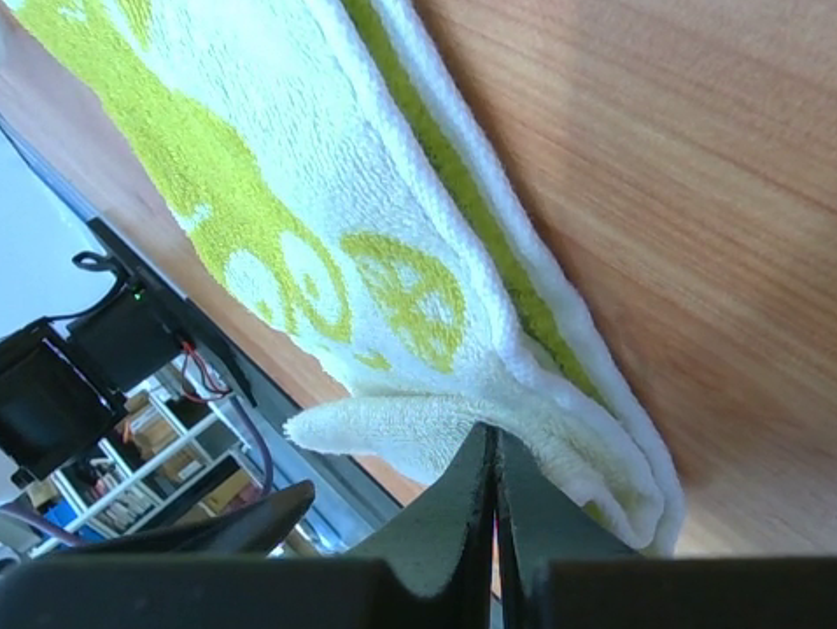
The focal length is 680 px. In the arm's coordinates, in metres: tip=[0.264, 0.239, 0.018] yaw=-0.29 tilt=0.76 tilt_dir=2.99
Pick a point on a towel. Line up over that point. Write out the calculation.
Towel: at (261, 62)
Going straight down, the gripper lands at: (522, 416)
Error right in the image ≈ -0.044 m
Error up in the image ≈ 0.074 m
Image right, in the arm's axes = (cos(yaw), sin(yaw)) = (cos(-0.29), sin(-0.29)) = (0.958, -0.286)
Image up, in the arm's axes = (-sin(yaw), cos(yaw)) = (0.286, 0.958)
Move = error right × image right + error up × image up = -0.044 × (0.958, -0.286) + 0.074 × (0.286, 0.958) = (-0.021, 0.083) m
Goal = tip + move = (0.264, 0.239) + (-0.021, 0.083) = (0.243, 0.322) m
Distance to move = √((-0.021)² + 0.083²) = 0.086 m
Lined up already (within 0.02 m)? 0.086 ≥ 0.02, so no
